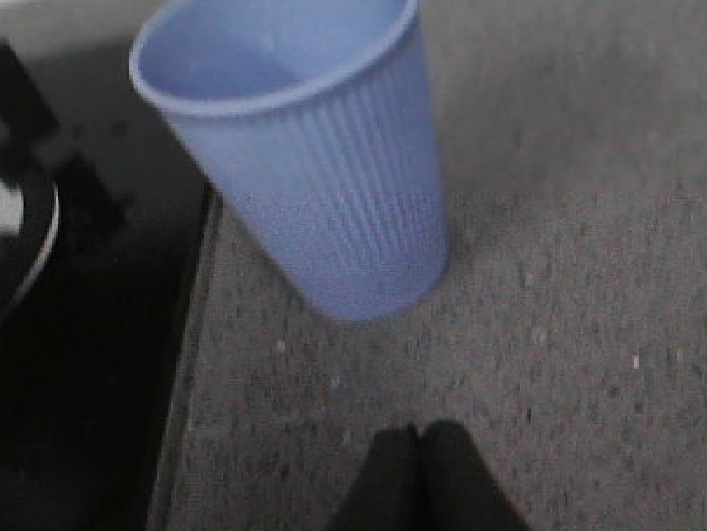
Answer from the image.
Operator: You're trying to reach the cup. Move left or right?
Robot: left
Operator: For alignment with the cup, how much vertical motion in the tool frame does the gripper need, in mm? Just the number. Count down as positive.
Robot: -28
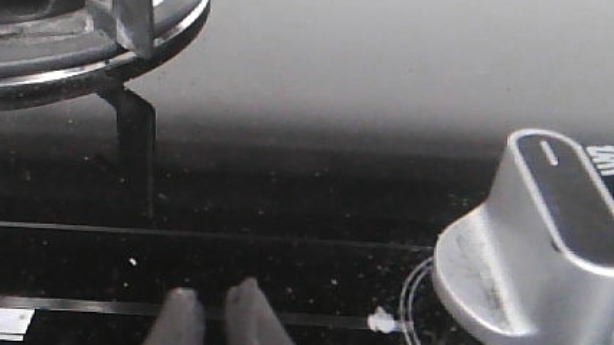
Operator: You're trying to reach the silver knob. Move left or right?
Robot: right
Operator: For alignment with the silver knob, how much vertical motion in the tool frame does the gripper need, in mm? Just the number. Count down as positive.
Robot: -3
